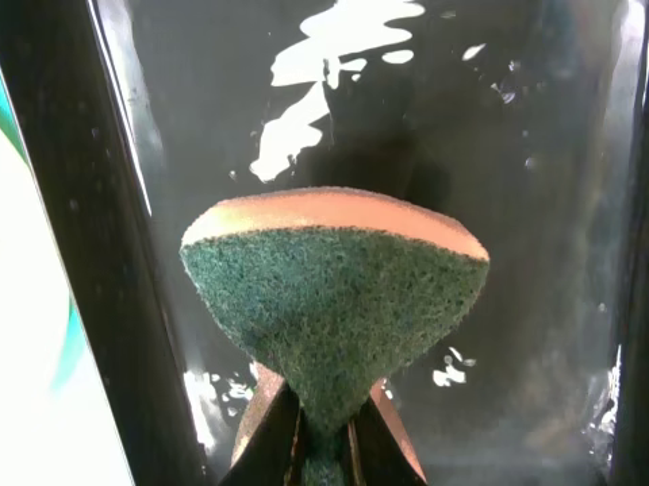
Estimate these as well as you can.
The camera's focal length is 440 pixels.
Q: the depth at the green-faced sponge located at (333, 297)?
A: About 2.9 inches.
Q: Tell me the distance from the viewpoint to the surface at (592, 132).
A: About 5.5 inches.
Q: For the surface at (127, 141) and the surface at (57, 196), which is farther from the camera?
A: The surface at (127, 141).
Q: Q: distance between the surface at (65, 455) and the green-faced sponge located at (333, 297)?
A: About 8.1 inches.
Q: What distance separates the surface at (134, 205) from the camera?
A: About 6.3 inches.
